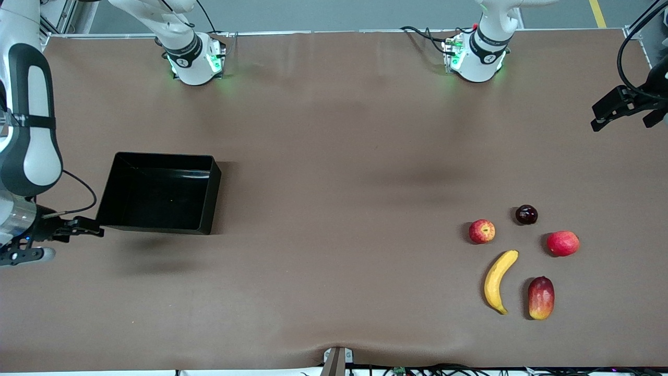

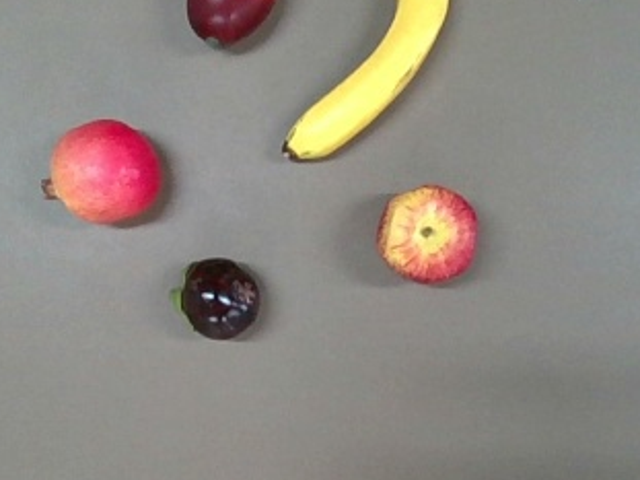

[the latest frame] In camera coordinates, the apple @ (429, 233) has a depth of 55.6 centimetres.
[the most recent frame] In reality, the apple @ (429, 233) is 7.0 centimetres wide.
